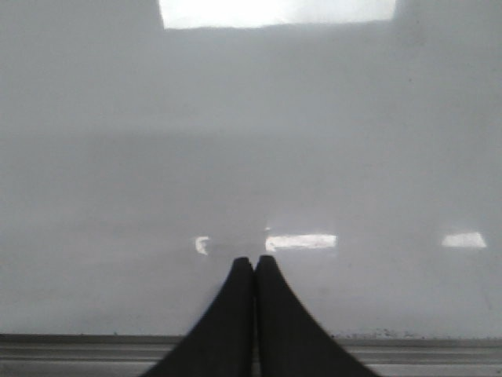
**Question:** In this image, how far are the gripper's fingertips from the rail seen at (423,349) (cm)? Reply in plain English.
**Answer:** The rail seen at (423,349) is 7.9 centimetres away.

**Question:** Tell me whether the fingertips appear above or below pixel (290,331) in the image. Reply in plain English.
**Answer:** The fingertips appear above pixel (290,331) in the image.

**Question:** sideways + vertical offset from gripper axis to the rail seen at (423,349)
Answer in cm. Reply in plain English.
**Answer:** Move the gripper 6.5 centimetres right and 4.2 centimetres down.

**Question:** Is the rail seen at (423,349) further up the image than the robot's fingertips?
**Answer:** No.

